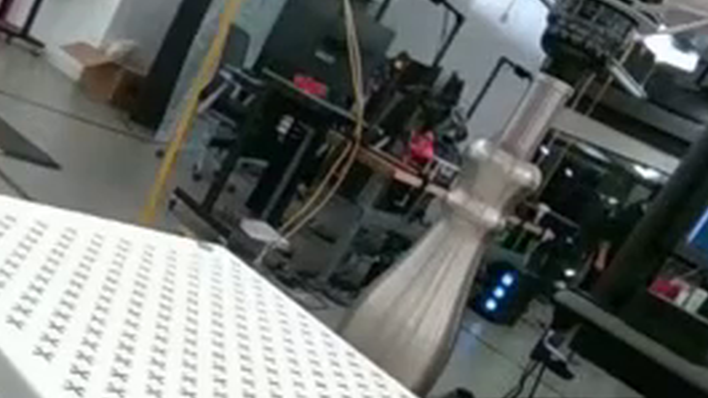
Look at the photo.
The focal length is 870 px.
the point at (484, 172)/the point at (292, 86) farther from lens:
The point at (292, 86)
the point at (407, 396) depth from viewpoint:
14.8 inches
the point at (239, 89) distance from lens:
173.7 inches
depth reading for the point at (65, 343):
9.3 inches
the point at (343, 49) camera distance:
187.6 inches
